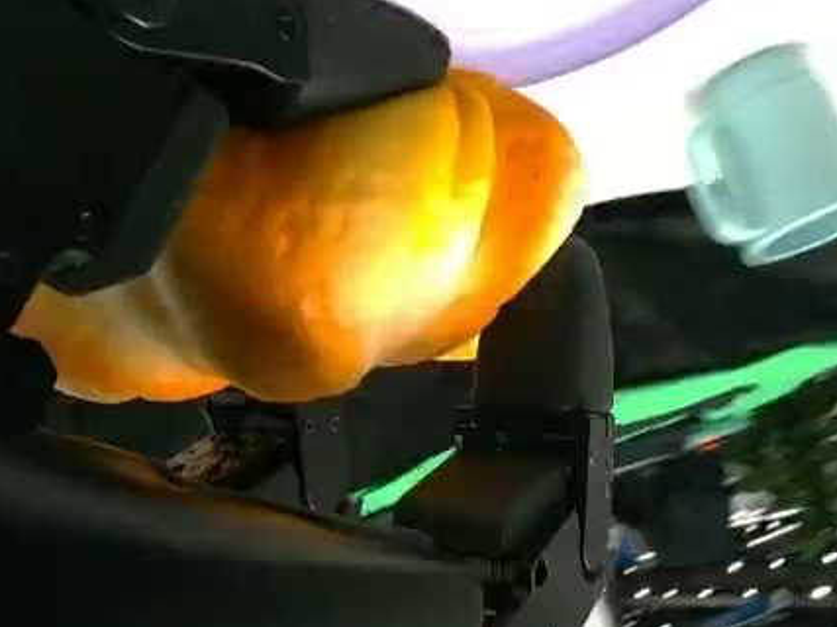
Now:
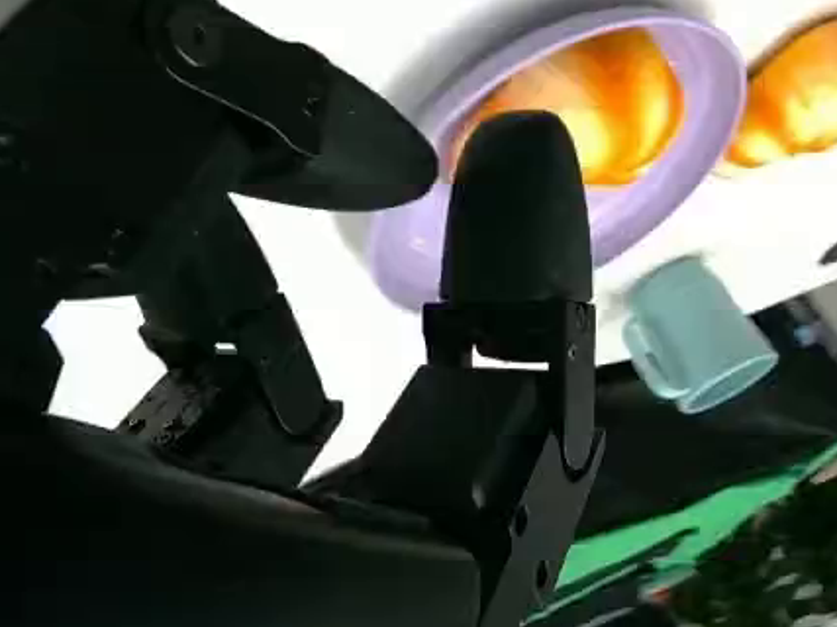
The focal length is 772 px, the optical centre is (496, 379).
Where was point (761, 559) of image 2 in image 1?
[823, 412]
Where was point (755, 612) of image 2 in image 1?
[808, 461]
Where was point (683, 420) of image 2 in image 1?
[753, 267]
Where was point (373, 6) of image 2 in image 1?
out of view
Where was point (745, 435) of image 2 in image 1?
[827, 288]
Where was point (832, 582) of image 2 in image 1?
out of view
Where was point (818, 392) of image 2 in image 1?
out of view
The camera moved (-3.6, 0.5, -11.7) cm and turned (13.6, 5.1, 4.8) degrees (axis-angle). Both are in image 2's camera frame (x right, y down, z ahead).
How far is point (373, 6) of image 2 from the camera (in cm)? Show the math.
In image 1: out of view, so can't triangulate
Estimated depth ≈ 25.8 cm
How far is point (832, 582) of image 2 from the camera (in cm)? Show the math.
In image 1: out of view, so can't triangulate
Estimated depth ≈ 335.0 cm
